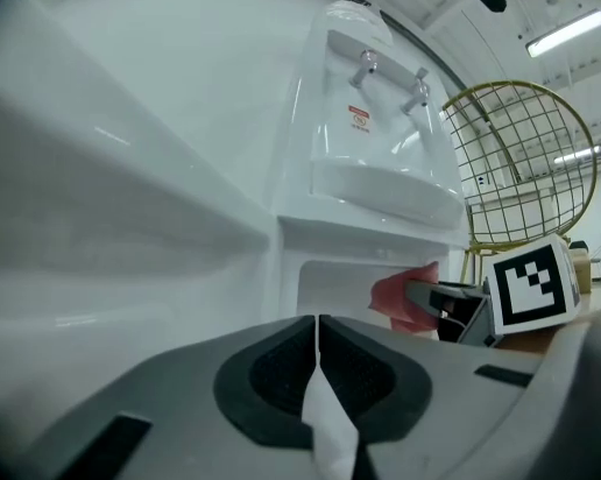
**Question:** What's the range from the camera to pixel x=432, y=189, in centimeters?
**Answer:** The estimated depth of pixel x=432, y=189 from the camera is 14.0 centimeters.

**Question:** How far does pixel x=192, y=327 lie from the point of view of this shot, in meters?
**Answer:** In camera coordinates, pixel x=192, y=327 has a depth of 0.095 meters.

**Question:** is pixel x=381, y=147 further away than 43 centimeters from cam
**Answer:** Nope

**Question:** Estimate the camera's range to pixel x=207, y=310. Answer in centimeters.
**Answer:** Relative to the camera, pixel x=207, y=310 sits at a depth of 10.7 centimeters.

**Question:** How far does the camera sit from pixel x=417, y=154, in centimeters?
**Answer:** In camera coordinates, pixel x=417, y=154 has a depth of 23.5 centimeters.

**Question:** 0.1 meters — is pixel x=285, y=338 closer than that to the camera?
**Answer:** Yep

